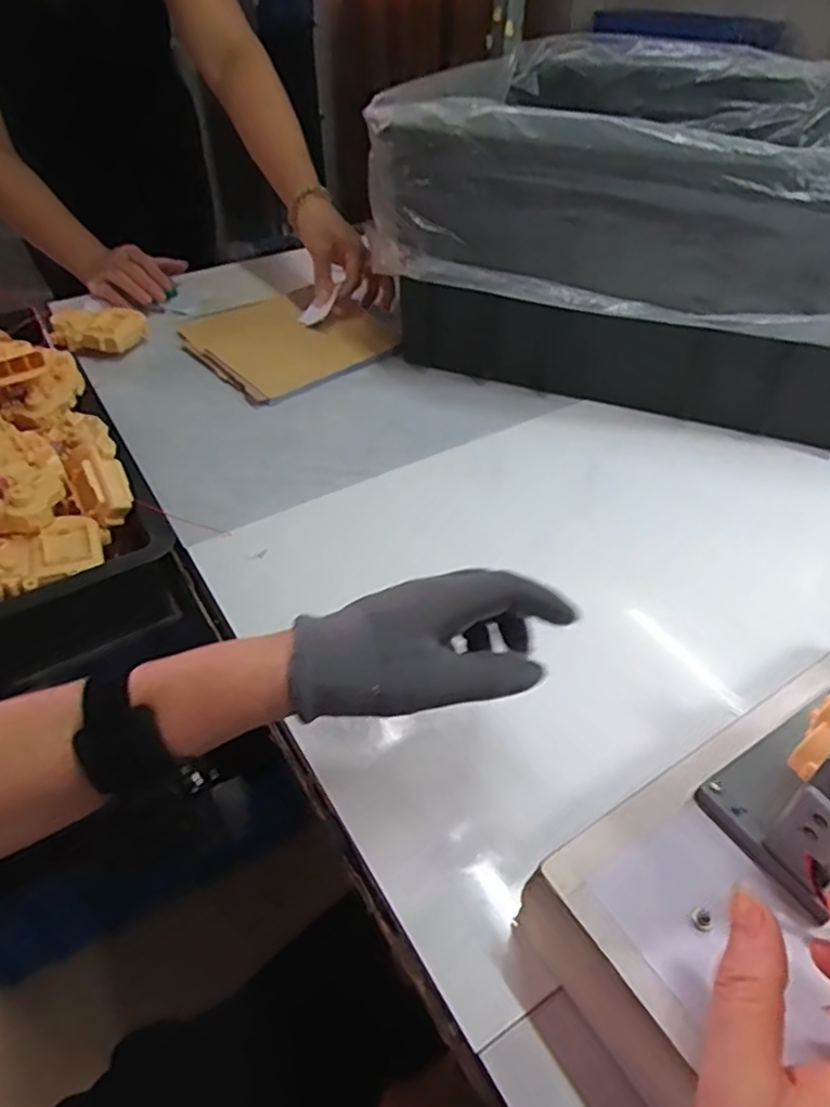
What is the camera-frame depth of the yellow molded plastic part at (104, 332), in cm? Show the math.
Opposite edges: (49, 332), (147, 332)
True span parallel to the image plane ~ 10.4 cm
Span in the image = 147 - 49 = 98 px
Focal length ~ 690 px
Depth = focal length * true span / span in the image = 690 * 10.4 / 98 = 73.2 cm
